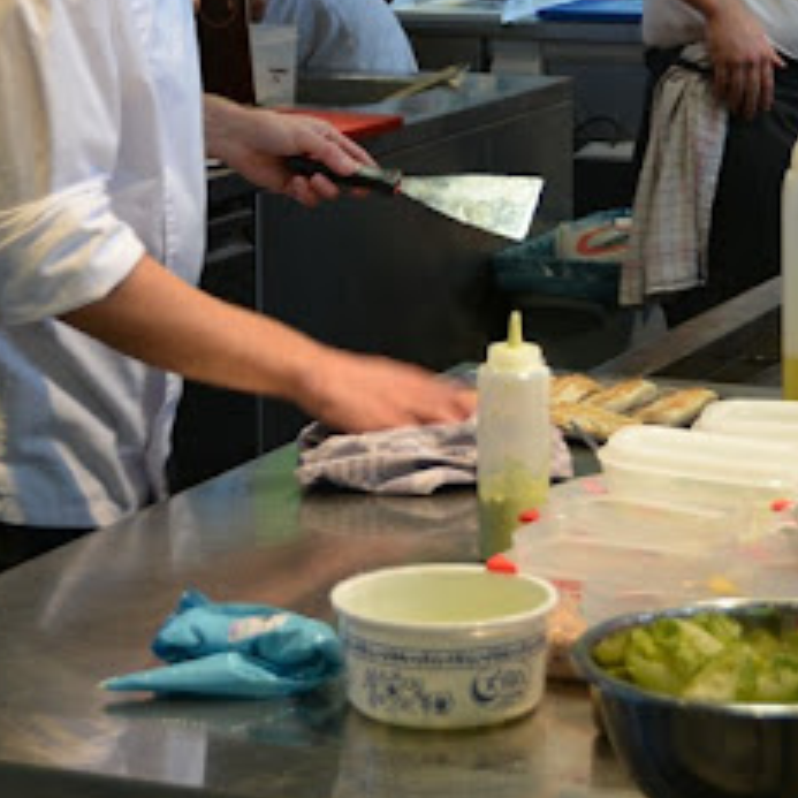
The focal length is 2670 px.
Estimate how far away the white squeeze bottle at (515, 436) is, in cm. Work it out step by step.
Edges: (508, 319), (513, 548)
Real size: about 19.8 cm
Size in pixels = sqrt((513 - 508)^2 + (548 - 319)^2) = 229 px
Distance = focal length * real size / size in pixels = 2670 * 19.8 / 229 = 230.9 cm
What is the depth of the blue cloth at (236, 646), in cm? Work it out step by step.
Edges: (109, 679), (326, 686)
Real size: about 16.3 cm
Size in pixels = sqrt((326 - 109)^2 + (686 - 679)^2) = 217 px
Distance = focal length * real size / size in pixels = 2670 * 16.3 / 217 = 200.6 cm
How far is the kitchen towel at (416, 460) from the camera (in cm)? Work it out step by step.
Edges: (295, 467), (573, 459)
Real size: about 26.8 cm
Size in pixels = sqrt((573 - 295)^2 + (467 - 459)^2) = 278 px
Distance = focal length * real size / size in pixels = 2670 * 26.8 / 278 = 257.4 cm
